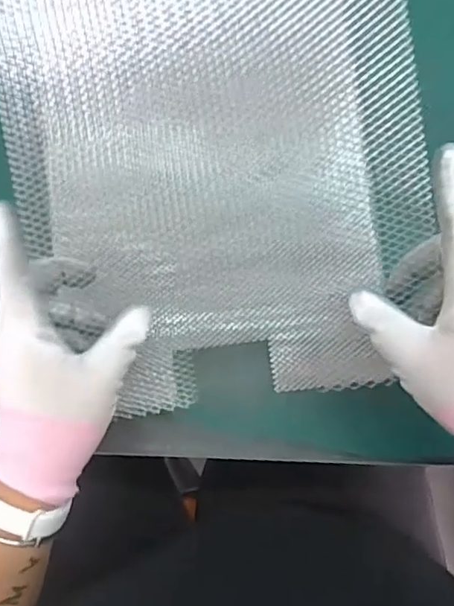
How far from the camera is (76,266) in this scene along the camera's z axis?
1.204 ft

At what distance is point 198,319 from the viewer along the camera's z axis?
0.416 m

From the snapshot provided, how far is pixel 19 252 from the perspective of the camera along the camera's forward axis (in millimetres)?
333

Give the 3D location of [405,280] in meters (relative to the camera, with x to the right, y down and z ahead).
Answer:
(0.108, -0.012, 0.370)

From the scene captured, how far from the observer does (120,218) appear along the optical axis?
39.3cm

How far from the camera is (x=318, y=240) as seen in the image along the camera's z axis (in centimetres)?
40.8

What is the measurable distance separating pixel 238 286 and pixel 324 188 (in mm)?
86

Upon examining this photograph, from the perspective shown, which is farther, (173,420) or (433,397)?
(173,420)

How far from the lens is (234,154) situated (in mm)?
400

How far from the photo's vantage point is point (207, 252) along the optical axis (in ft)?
1.353

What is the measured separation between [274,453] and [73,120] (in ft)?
0.901

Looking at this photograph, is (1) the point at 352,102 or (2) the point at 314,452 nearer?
(1) the point at 352,102

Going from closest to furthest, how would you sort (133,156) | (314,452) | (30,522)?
(30,522)
(133,156)
(314,452)

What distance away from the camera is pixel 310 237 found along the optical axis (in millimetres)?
409

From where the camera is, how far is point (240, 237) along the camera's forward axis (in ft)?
1.355

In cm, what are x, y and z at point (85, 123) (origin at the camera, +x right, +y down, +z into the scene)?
(-9.0, -11.1, 37.3)

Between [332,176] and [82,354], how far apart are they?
19.8 cm

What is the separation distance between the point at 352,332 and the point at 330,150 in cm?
12.1

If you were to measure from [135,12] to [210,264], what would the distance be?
163 mm

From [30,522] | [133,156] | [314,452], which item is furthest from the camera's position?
[314,452]

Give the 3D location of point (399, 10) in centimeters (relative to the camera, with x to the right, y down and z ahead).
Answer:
(9.9, -16.9, 37.6)

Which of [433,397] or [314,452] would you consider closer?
[433,397]

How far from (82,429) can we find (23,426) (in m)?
0.036
